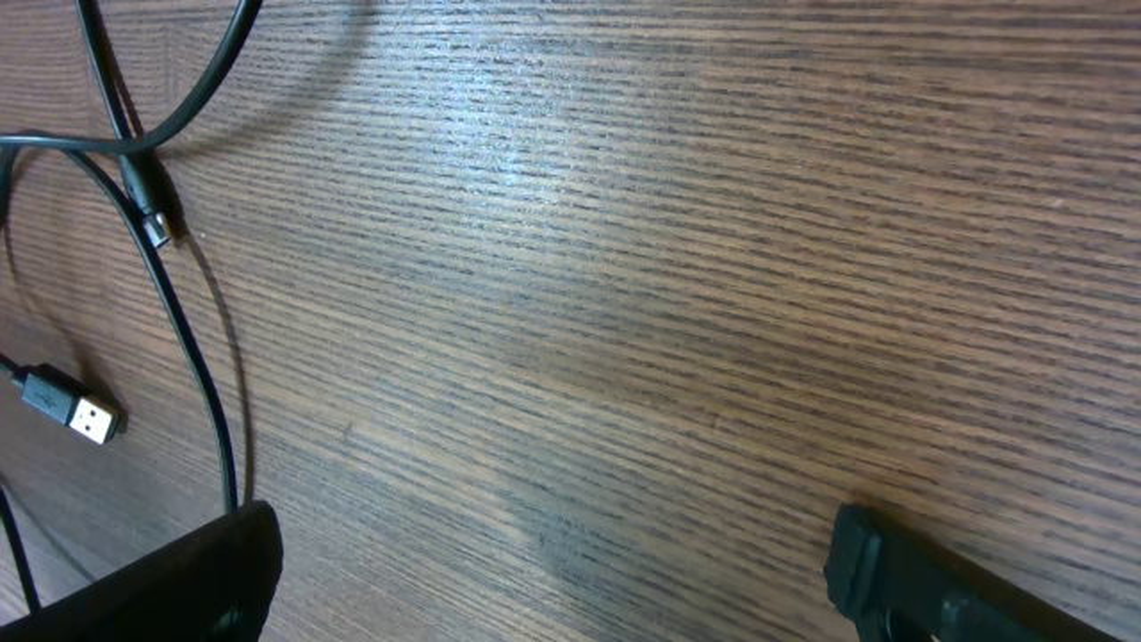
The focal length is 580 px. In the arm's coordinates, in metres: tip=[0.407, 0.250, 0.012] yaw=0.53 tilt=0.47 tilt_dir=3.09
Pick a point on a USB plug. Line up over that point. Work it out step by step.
USB plug: pixel (57, 395)
Spot straight below the gripper: (608, 477)
Gap right in the picture ≈ -0.183 m
Gap up in the picture ≈ -0.005 m (measured in the arm's xy plane; from this camera angle, the point appears above the landing spot)
Picture right, in the arm's axes = (cos(yaw), sin(yaw)) = (cos(0.53), sin(0.53)) = (0.863, 0.506)
Picture up, in the arm's axes = (-sin(yaw), cos(yaw)) = (-0.506, 0.863)
Move = gap right × picture right + gap up × picture up = -0.183 × (0.863, 0.506) + (-0.005) × (-0.506, 0.863) = (-0.155, -0.097) m
Goal = tip + move = (0.407, 0.250) + (-0.155, -0.097) = (0.252, 0.153) m
Distance to move = √((-0.155)² + (-0.097)²) = 0.183 m
Already lined up (within 0.02 m)? 0.183 ≥ 0.02, so no
